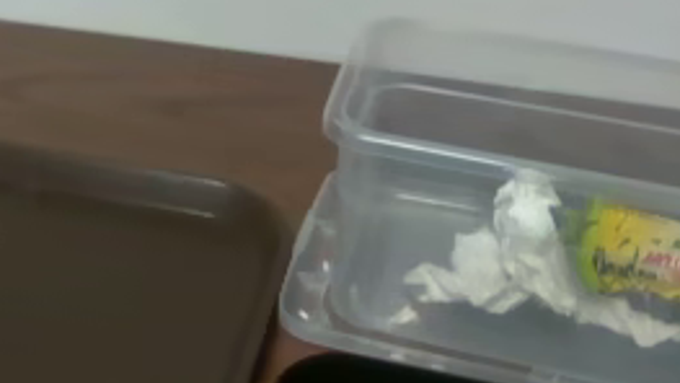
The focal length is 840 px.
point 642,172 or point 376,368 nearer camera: point 376,368
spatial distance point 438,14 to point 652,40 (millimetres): 151
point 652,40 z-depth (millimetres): 595
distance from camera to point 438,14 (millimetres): 595
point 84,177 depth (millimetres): 433
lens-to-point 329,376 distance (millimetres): 295
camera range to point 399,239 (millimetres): 381
